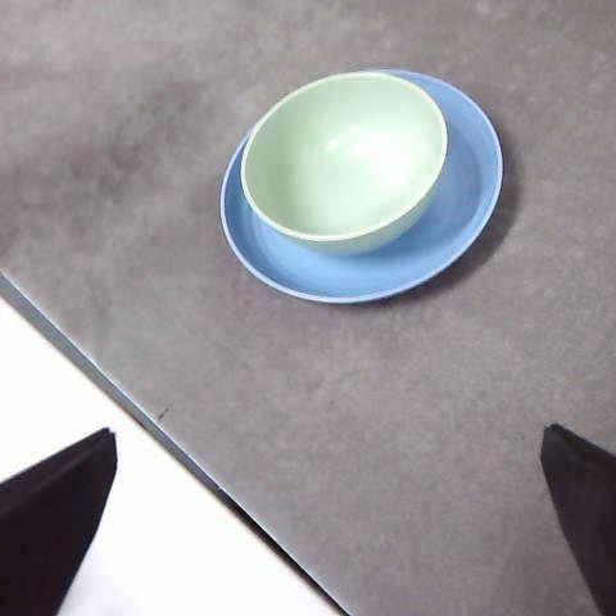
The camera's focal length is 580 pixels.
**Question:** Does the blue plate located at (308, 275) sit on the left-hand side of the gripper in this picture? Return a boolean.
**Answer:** true

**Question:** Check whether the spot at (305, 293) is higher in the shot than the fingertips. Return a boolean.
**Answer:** true

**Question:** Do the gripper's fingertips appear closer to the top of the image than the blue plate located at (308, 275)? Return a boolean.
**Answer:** false

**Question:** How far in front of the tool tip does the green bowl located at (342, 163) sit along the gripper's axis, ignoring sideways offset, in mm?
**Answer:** approx. 332 mm

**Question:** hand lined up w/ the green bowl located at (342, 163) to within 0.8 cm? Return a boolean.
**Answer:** false

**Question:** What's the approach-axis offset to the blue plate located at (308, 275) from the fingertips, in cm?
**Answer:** approx. 27.5 cm

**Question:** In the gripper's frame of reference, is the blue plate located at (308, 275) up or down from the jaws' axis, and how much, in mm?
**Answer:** 52 mm down

